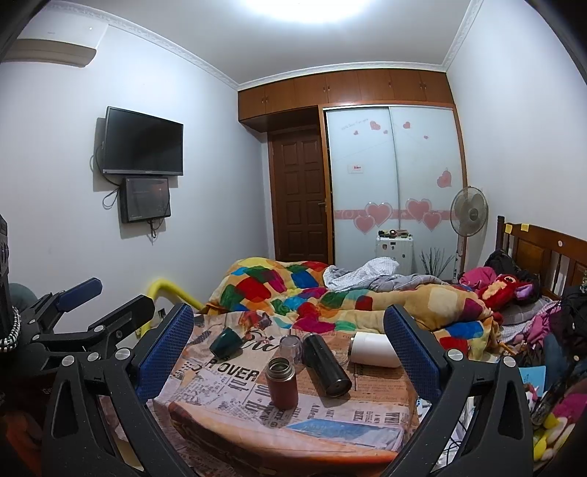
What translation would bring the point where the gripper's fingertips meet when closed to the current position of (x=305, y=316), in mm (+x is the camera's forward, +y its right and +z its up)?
(789, 82, -271)

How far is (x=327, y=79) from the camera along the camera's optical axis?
2072 millimetres

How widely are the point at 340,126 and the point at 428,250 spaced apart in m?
1.643

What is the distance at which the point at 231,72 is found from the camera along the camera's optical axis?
203.7cm

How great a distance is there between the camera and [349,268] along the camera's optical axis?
2.442 metres

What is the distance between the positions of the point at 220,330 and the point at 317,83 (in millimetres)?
2602

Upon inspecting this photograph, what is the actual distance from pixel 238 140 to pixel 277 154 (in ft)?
2.382

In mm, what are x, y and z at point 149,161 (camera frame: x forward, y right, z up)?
(1305, -950, 566)

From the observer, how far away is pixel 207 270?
2.072 metres

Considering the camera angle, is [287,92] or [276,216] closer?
[287,92]

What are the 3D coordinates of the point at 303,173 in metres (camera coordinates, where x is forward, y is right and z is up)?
(3.045, 0.237, 0.968)

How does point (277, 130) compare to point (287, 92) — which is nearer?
point (287, 92)

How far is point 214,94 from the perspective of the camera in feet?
6.575

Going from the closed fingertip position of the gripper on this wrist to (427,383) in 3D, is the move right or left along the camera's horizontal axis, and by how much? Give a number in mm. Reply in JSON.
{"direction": "right", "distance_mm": 61}

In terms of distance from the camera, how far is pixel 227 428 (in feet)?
1.145

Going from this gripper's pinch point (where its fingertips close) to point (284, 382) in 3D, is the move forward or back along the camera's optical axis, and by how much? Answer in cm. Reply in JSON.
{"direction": "forward", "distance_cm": 24.7}

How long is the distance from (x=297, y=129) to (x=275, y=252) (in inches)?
72.89

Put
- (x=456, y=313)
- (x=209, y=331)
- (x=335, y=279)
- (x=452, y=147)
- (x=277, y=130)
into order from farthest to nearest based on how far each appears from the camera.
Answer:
(x=277, y=130) > (x=452, y=147) > (x=335, y=279) > (x=209, y=331) > (x=456, y=313)

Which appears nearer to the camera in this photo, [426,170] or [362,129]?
[426,170]

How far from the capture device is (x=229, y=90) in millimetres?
2278

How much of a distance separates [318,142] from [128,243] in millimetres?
2608

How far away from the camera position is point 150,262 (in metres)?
1.429

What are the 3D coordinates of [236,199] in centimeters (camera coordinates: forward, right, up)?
(257.9, -57.9, 51.1)

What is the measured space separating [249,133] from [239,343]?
112.74 inches

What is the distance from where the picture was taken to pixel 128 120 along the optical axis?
1.070m

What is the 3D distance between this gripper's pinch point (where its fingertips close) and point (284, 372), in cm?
32.8

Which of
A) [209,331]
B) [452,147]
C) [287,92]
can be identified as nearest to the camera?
[209,331]
